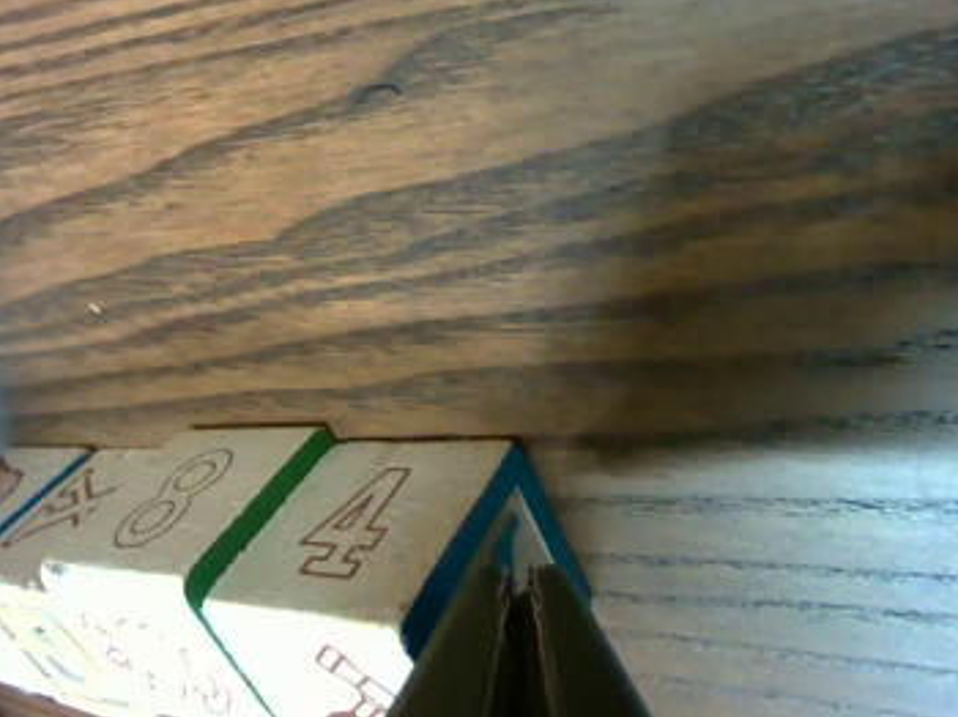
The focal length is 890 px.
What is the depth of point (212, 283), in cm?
11.8
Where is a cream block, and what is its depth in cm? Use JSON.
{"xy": [324, 606], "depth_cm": 9.4}
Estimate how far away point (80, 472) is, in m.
0.149
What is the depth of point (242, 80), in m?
0.096
